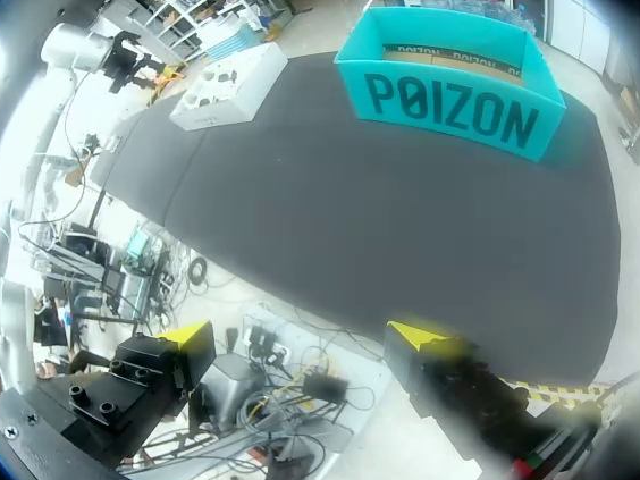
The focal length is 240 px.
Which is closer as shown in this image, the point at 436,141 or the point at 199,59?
the point at 436,141

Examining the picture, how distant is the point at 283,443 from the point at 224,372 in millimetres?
419

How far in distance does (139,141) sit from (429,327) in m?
1.60

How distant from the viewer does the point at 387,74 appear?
12.46 inches

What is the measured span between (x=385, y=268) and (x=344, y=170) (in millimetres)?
202

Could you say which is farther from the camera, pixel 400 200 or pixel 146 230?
pixel 146 230

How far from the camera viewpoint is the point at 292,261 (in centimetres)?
43.9

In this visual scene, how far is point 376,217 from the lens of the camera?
1.320ft

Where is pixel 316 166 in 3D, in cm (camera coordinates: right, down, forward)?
(-0.7, -15.1, 47.7)

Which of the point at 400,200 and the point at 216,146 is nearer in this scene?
the point at 400,200

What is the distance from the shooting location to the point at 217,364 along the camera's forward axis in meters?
0.95

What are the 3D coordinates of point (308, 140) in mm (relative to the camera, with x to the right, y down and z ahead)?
(-24, -224, 506)

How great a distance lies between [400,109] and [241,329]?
4.400 feet

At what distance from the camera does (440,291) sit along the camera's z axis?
0.33 m

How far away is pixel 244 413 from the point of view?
33.07 inches

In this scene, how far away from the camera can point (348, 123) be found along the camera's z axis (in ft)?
1.57

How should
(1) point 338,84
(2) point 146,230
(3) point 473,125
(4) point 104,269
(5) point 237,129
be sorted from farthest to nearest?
(2) point 146,230 > (4) point 104,269 > (5) point 237,129 > (1) point 338,84 > (3) point 473,125

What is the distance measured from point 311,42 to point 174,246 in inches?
101.29

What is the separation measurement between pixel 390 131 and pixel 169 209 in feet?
2.20

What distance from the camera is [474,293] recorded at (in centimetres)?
30.9

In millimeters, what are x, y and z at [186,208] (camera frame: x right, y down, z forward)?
(-383, -92, 613)

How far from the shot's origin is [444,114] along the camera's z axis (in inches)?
13.49

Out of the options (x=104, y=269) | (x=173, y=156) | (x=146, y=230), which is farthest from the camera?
(x=146, y=230)
